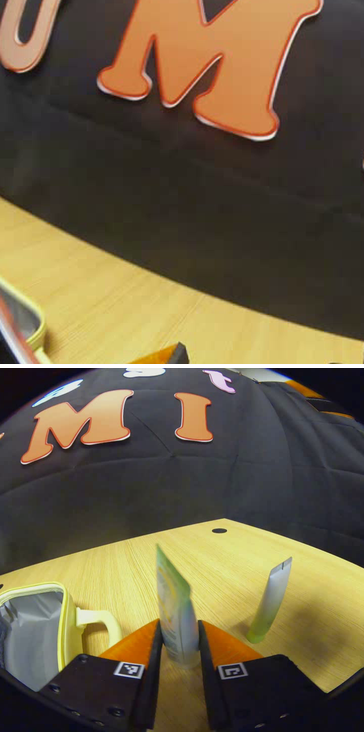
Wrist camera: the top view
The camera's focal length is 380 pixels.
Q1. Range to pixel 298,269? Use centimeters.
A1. 60.4 centimeters

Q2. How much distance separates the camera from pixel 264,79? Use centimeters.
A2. 54.9 centimeters

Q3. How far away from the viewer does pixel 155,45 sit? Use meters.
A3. 0.611 meters

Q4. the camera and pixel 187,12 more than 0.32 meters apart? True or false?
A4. true

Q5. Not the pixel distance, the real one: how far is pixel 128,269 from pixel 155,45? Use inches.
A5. 19.4 inches

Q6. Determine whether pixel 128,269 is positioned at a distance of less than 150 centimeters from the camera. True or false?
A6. true

